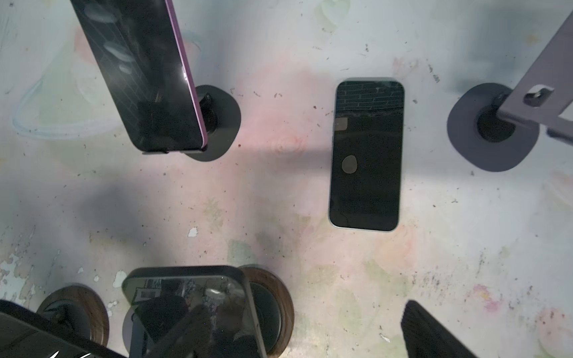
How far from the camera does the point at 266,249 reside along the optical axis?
0.25 m

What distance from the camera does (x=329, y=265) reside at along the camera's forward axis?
23.1 cm

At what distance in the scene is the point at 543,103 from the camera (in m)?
0.15

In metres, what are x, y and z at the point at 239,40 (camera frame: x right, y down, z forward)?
(-0.055, -0.155, 0.280)

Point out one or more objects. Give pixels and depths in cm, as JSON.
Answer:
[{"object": "flat phone", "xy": [366, 155], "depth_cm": 23.0}]

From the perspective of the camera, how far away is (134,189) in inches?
11.14

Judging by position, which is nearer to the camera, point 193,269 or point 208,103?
point 193,269

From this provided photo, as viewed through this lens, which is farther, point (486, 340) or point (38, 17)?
point (38, 17)

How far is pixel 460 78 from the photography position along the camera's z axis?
230mm

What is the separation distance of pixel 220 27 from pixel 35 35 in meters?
0.26

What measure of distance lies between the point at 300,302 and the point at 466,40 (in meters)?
0.32

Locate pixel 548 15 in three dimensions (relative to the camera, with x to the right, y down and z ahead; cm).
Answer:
(27.5, -16.2, 22.2)

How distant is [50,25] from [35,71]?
0.199 feet

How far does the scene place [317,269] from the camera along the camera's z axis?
23.3 cm

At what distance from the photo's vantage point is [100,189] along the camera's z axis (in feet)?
0.96

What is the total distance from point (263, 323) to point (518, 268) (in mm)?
255

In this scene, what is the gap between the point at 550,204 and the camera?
0.20 meters

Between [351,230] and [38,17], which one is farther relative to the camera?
[38,17]
